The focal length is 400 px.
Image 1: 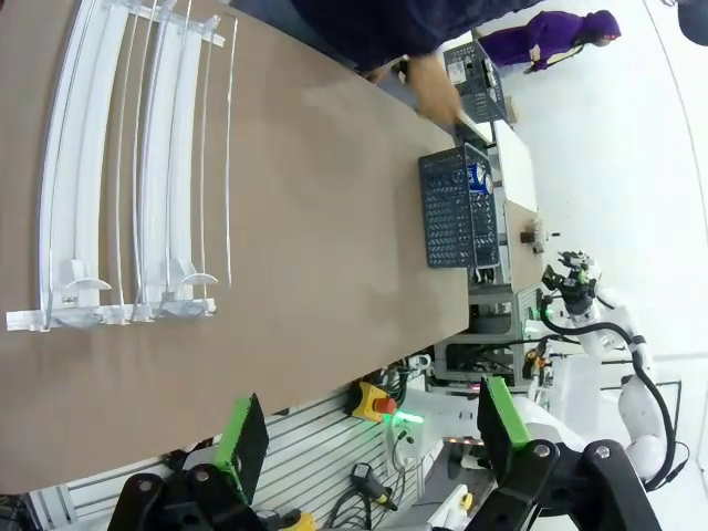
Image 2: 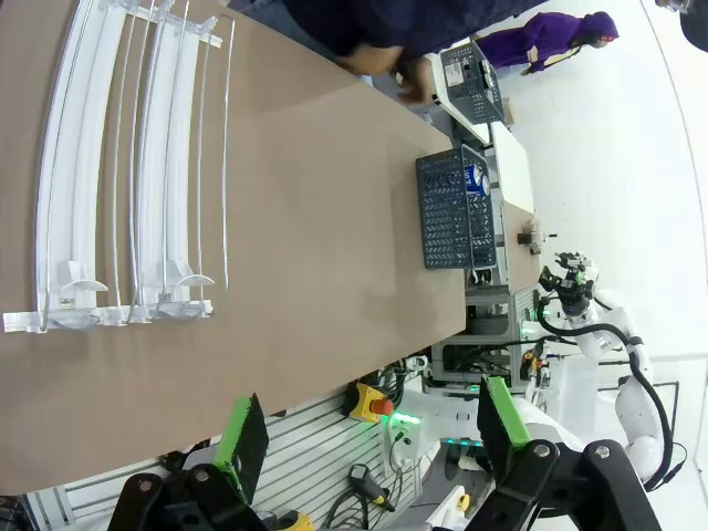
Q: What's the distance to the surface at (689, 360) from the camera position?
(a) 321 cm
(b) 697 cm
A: (a)
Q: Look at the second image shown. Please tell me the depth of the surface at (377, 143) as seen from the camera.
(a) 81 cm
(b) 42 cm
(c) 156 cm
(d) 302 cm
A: (a)
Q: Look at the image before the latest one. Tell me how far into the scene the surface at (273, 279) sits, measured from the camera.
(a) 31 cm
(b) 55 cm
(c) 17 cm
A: (b)
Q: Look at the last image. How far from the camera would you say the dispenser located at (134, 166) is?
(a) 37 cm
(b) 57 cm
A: (a)
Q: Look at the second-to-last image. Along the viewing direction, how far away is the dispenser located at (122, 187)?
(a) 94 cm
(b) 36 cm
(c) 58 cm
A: (b)
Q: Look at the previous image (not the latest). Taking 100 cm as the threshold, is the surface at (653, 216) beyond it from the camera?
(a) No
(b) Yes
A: (b)
